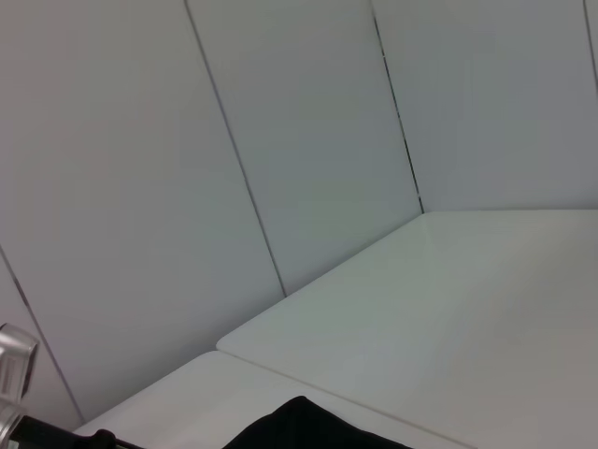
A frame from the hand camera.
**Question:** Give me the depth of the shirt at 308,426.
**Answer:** 24.4 inches

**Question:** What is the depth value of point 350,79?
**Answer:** 42.8 inches

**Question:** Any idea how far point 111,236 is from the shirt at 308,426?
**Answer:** 17.1 inches

